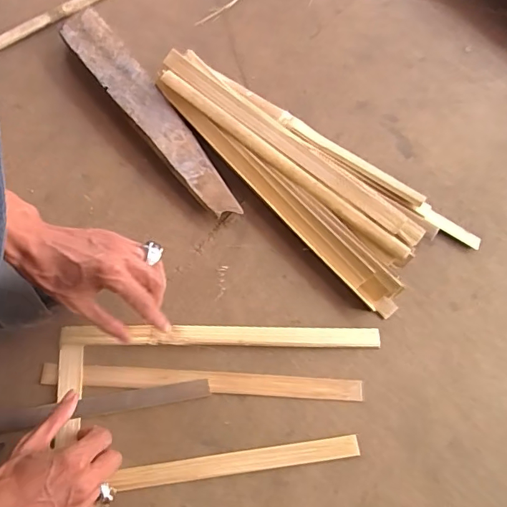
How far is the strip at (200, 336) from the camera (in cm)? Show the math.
Edges: (61, 334), (380, 338)
Actual size: about 35.0 cm
Size in pixels = sqrt((380 - 61)^2 + (338 - 334)^2) = 319 px
Focal length: about 460 px
Distance = focal length * actual size / size in pixels = 460 * 35.0 / 319 = 50.5 cm
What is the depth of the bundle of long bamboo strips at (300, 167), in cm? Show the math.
Edges: (159, 73), (410, 260)
Actual size: about 36.6 cm
Size in pixels = sqrt((410 - 159)^2 + (260 - 73)^2) = 313 px
Distance = focal length * actual size / size in pixels = 460 * 36.6 / 313 = 53.8 cm
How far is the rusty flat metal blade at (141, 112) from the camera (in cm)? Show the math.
Edges: (72, 17), (237, 214)
Actual size: about 31.7 cm
Size in pixels = sqrt((237 - 72)^2 + (214 - 17)^2) = 257 px
Distance = focal length * actual size / size in pixels = 460 * 31.7 / 257 = 56.7 cm
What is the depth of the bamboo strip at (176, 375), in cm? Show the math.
Edges: (41, 373), (362, 391)
Actual size: about 34.7 cm
Size in pixels = sqrt((362 - 41)^2 + (391 - 373)^2) = 322 px
Distance = focal length * actual size / size in pixels = 460 * 34.7 / 322 = 49.6 cm
